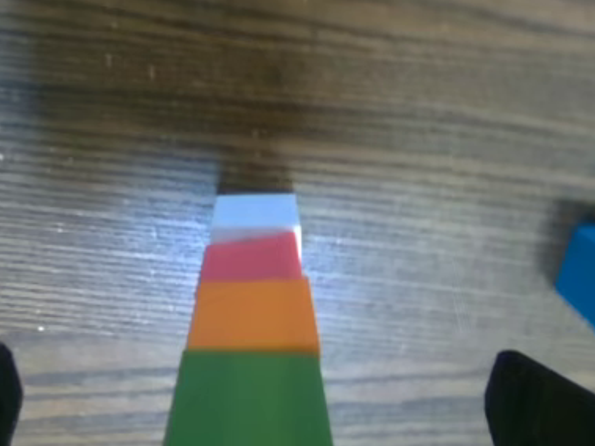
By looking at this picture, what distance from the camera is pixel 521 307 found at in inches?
7.55

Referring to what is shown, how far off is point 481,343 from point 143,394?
129 mm

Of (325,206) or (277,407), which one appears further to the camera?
(325,206)

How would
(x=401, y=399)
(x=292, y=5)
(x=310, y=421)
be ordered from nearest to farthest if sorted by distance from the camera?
(x=310, y=421)
(x=292, y=5)
(x=401, y=399)

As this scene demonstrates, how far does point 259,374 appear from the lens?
9.0 cm

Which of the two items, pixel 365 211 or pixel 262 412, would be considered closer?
pixel 262 412

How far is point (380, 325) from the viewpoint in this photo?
0.624 feet

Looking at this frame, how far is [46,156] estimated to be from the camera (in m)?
0.157

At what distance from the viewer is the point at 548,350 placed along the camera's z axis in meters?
0.200

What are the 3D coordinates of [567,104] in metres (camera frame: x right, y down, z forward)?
(0.082, -0.036, 0.165)

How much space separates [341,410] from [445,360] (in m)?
0.044

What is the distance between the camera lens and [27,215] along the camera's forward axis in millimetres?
164

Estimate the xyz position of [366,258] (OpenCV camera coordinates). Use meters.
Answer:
(0.023, 0.012, 0.180)

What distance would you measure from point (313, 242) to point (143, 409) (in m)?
0.097

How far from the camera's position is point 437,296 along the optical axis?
187mm

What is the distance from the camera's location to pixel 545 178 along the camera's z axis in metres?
0.173

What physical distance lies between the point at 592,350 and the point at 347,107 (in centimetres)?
13.2

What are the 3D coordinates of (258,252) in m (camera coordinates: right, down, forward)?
(-0.010, 0.007, 0.131)

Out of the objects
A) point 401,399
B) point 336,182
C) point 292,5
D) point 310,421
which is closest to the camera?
point 310,421

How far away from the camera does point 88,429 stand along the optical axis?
200 millimetres

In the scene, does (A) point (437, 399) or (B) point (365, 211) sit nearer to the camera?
(B) point (365, 211)

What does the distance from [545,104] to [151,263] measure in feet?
0.446
